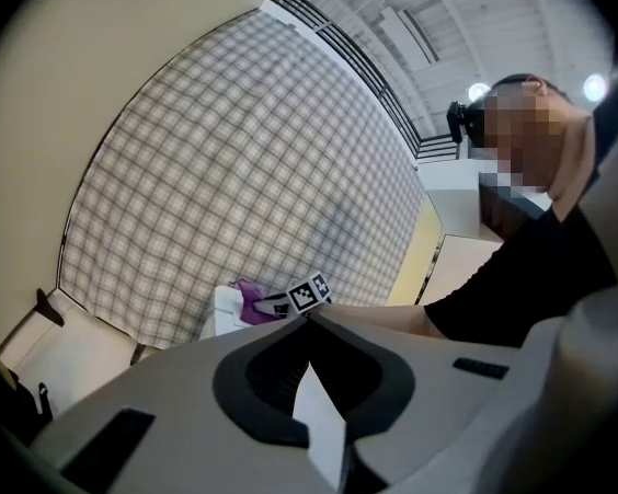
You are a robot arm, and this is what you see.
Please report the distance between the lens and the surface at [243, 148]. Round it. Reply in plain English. It's roughly 0.56 m from the lens.
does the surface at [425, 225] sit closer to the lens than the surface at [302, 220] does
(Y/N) N.
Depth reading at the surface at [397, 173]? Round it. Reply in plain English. Its depth is about 1.09 m.
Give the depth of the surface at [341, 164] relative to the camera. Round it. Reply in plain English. The depth is 0.80 m.
